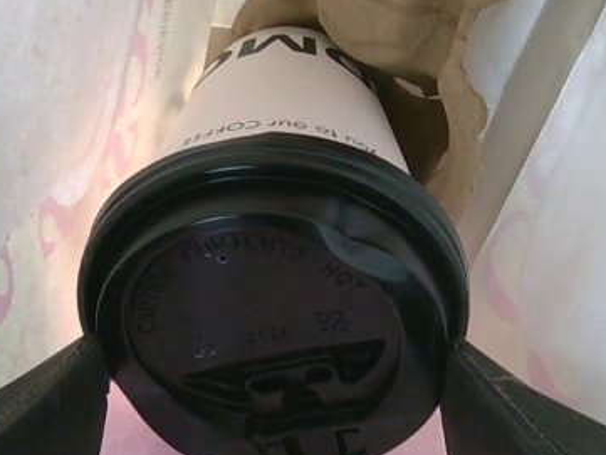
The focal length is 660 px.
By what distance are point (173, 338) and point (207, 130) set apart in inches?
1.79

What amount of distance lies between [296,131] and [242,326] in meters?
0.042

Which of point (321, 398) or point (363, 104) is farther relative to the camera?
point (363, 104)

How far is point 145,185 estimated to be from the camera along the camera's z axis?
132 millimetres

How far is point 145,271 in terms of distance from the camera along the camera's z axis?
0.430 feet

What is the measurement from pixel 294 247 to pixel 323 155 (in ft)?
0.064

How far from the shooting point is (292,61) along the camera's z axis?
7.05 inches

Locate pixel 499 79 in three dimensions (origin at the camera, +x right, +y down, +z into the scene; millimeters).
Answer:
(70, -52, 237)

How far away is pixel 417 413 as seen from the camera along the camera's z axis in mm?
143

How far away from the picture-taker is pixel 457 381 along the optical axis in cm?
12.8

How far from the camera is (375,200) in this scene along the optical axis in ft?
0.423

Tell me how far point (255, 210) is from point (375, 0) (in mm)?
91

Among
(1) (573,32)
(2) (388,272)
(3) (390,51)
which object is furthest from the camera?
(1) (573,32)

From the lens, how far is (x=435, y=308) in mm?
131

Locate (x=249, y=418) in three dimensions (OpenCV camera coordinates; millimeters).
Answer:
(-12, 44, 147)

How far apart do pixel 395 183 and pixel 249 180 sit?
0.094ft

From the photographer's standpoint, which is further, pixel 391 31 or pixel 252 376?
pixel 391 31

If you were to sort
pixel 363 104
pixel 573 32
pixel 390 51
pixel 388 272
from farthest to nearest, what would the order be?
pixel 573 32 → pixel 390 51 → pixel 363 104 → pixel 388 272

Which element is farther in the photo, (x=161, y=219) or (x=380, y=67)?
(x=380, y=67)

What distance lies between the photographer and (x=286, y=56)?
0.184 m

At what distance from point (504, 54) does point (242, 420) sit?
159 millimetres

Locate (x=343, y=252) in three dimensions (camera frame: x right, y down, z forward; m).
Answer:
(0.008, 0.005, 0.124)

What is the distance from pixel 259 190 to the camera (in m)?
0.127
